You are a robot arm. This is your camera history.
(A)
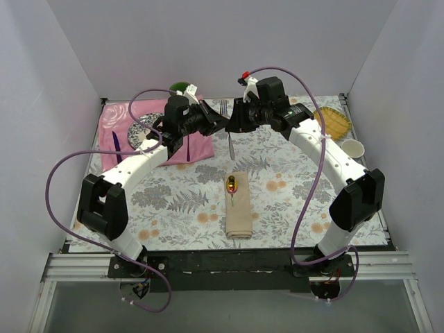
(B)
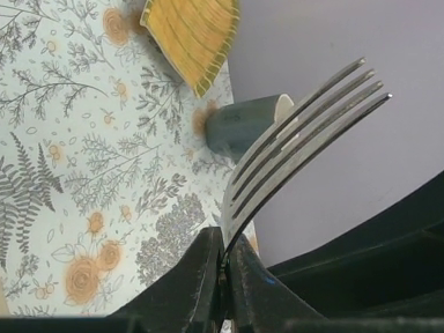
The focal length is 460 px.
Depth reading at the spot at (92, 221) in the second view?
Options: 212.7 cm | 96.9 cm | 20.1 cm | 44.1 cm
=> 44.1 cm
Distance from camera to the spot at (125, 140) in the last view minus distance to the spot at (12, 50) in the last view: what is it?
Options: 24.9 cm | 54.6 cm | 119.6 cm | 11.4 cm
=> 11.4 cm
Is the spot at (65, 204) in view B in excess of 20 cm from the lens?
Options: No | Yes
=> Yes
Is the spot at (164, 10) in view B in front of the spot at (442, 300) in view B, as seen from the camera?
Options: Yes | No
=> No
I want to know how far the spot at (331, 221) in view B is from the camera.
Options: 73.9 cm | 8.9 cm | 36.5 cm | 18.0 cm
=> 73.9 cm
